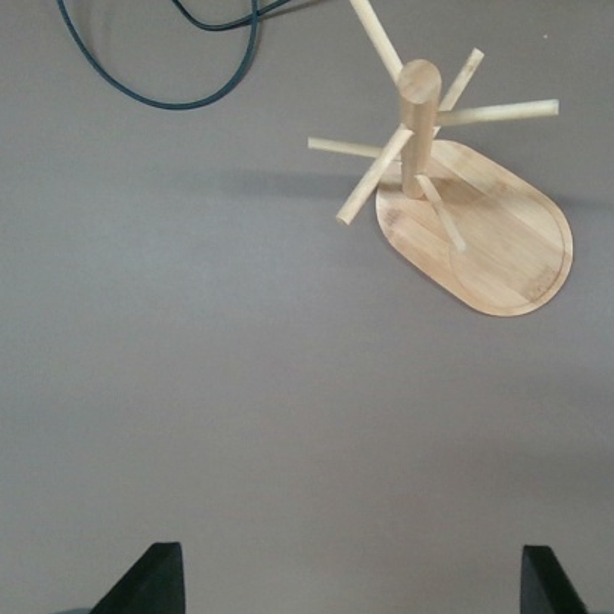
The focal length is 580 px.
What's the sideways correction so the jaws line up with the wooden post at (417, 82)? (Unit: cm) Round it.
right: 3
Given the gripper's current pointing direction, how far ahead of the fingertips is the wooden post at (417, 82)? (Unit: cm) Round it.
17
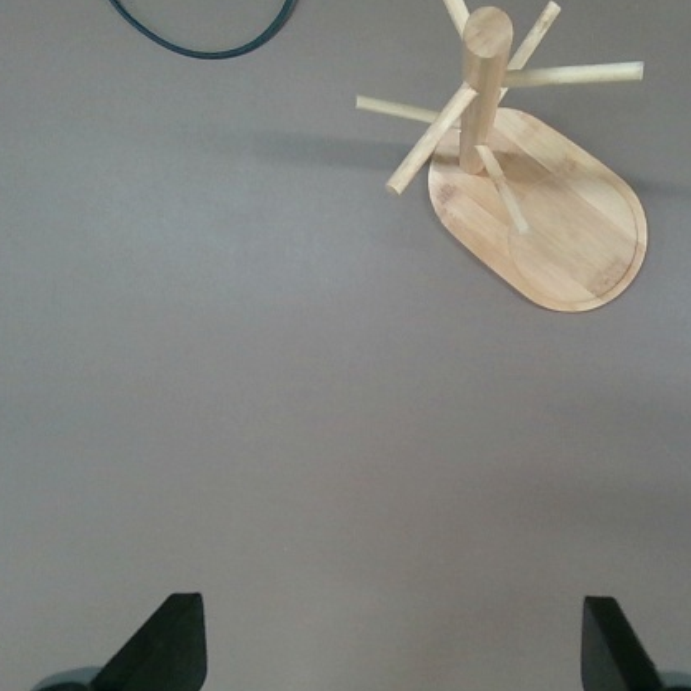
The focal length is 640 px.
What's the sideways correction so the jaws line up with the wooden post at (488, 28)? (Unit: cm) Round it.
right: 4
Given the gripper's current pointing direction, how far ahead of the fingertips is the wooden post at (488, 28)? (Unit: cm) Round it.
17
